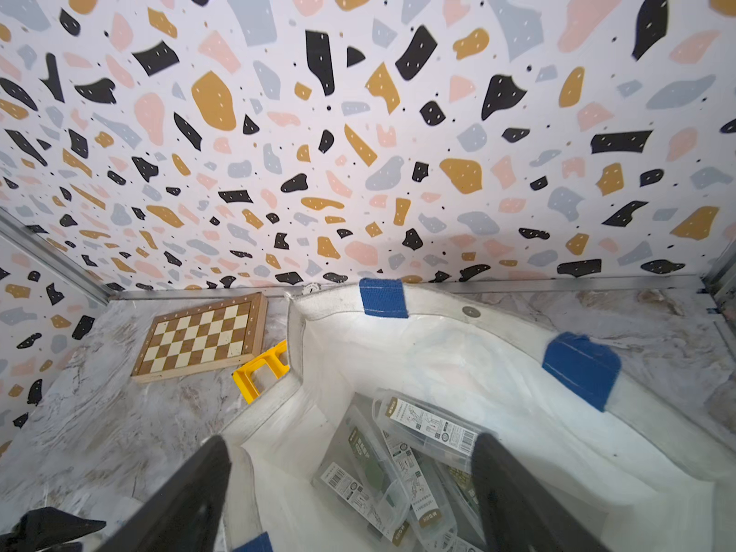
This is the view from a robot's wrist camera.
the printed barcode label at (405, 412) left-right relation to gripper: right
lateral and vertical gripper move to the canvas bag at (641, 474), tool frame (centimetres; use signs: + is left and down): -17.4, 9.7
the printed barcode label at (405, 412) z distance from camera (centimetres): 36.4
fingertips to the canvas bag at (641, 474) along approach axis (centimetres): 5.5
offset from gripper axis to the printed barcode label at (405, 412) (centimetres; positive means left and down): -6.1, 21.1
